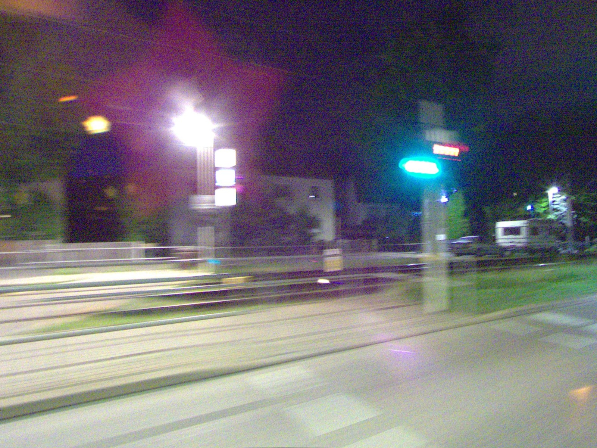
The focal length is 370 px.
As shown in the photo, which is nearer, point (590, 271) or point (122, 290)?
point (122, 290)

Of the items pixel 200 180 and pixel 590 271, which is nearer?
pixel 590 271

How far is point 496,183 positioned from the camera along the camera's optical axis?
37108 mm

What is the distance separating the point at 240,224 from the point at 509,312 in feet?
64.8

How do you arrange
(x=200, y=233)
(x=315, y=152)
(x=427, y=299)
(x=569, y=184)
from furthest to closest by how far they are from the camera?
(x=315, y=152) → (x=569, y=184) → (x=200, y=233) → (x=427, y=299)

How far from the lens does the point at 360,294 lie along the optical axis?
7.79 m

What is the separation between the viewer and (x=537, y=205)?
1815 inches

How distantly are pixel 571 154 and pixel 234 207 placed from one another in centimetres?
3060

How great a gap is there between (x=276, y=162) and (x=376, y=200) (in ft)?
48.7

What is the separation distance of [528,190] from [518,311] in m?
47.6

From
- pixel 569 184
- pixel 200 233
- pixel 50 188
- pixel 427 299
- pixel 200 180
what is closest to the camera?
pixel 427 299

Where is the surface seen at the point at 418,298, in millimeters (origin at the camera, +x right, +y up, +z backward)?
(2438, -1458, -7545)

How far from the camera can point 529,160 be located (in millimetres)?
45097

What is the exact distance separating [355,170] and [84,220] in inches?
1156

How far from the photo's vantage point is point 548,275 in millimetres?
11246

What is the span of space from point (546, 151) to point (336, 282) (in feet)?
140

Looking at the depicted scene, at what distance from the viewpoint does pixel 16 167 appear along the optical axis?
17.2m

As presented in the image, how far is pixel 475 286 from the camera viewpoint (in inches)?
349

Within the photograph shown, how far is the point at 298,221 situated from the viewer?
77.6 feet

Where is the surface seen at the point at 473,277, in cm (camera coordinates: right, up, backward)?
(462, -137, -986)

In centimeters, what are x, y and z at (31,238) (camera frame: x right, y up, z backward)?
(-1249, -65, -1674)

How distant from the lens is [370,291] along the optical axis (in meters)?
9.33

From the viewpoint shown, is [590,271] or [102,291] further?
[590,271]
